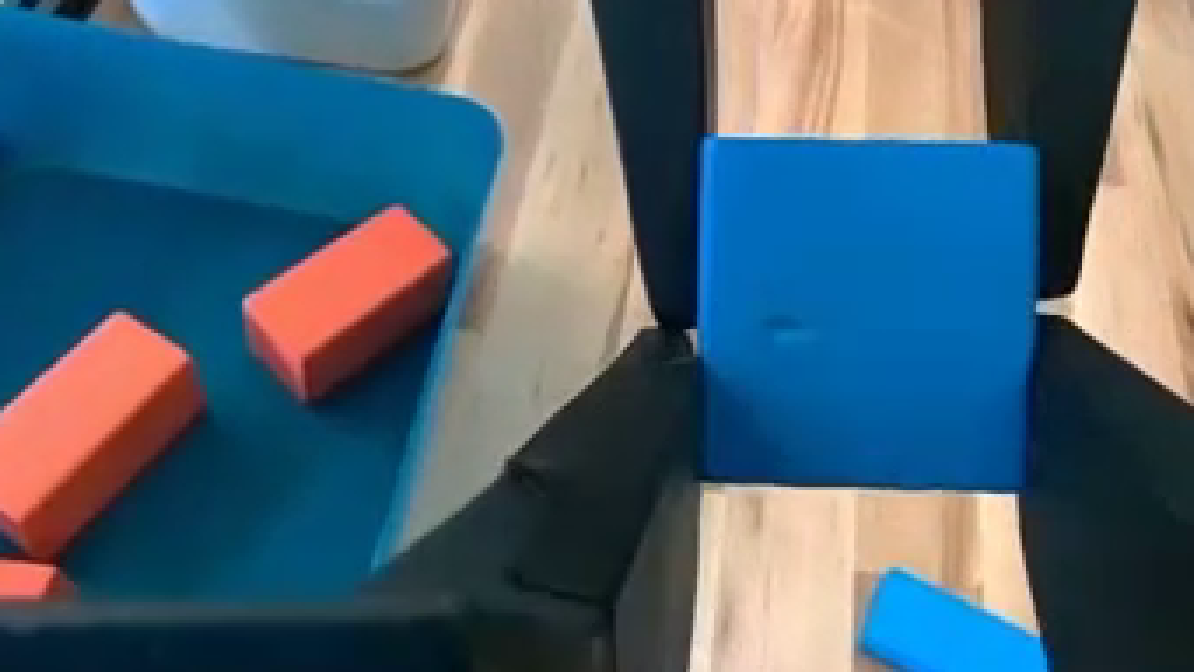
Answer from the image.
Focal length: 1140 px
<question>Would a 1 centimetre gap between the fingers be wide enough for the blue block at pixel <866, 232>? (Y/N)</question>
<answer>N.</answer>
<question>For the blue block at pixel <866, 232> to end up horizontally centred in the image, which way sideways does it need to move?</question>
<answer>left</answer>
